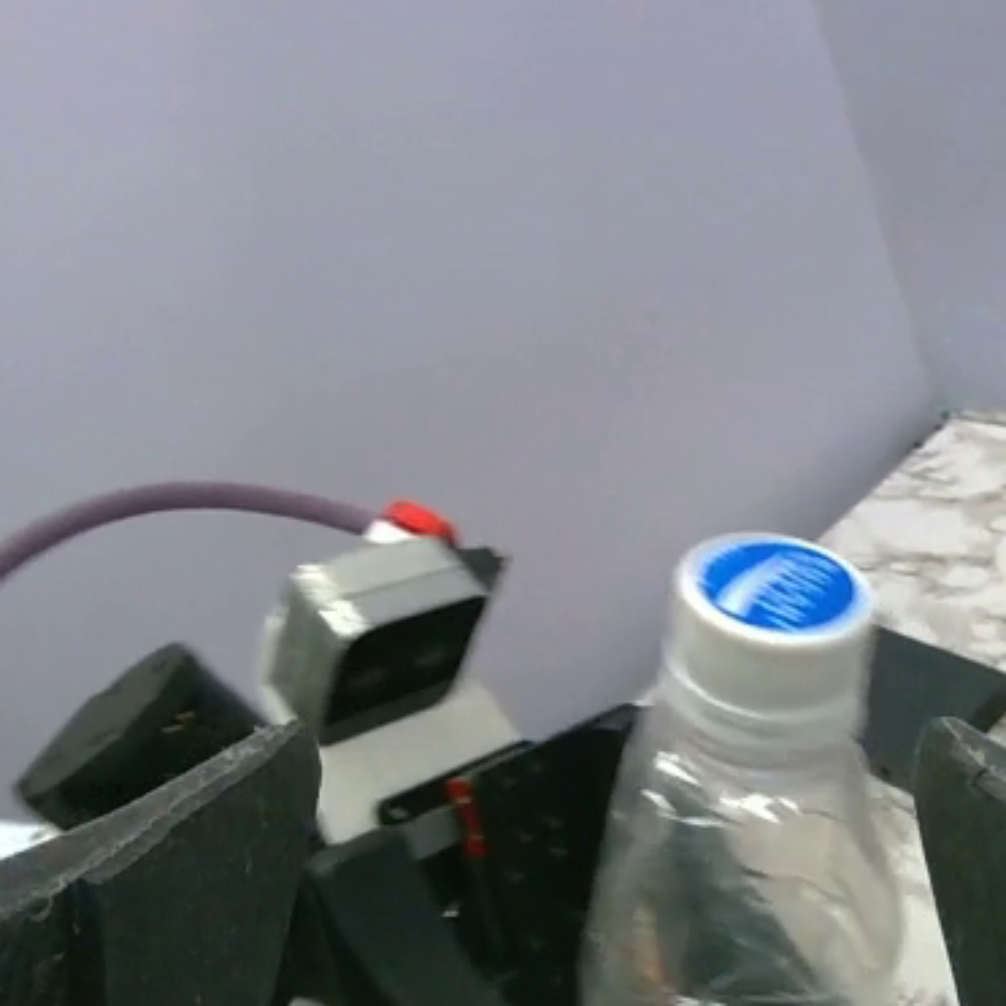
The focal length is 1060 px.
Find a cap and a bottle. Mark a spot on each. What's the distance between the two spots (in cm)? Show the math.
Cap: pixel (766, 655), depth ≈ 15.7 cm
Bottle: pixel (742, 942), depth ≈ 17.7 cm
Difference across the image ≈ 4.9 cm
Depth difference = 17.7 − 15.7 = 2.0 cm
Straight-line distance = √(difference across the image² + depth difference²) = √(4.9² + 2.0²) = 5.3 cm
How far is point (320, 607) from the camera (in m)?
0.23
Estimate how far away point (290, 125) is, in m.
0.65
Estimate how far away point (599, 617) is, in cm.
88.0
